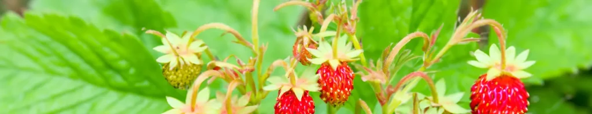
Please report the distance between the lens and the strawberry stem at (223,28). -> around 29.1 cm
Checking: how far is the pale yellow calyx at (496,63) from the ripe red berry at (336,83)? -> around 5.1 cm
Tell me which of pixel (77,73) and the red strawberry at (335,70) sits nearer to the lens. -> the red strawberry at (335,70)
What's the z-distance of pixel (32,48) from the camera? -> around 36.5 cm
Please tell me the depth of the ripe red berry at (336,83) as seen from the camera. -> around 28.1 cm
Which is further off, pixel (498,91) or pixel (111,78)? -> pixel (111,78)
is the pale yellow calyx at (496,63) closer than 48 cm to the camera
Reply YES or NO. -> YES
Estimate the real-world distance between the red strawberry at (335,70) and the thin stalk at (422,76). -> around 2.7 cm
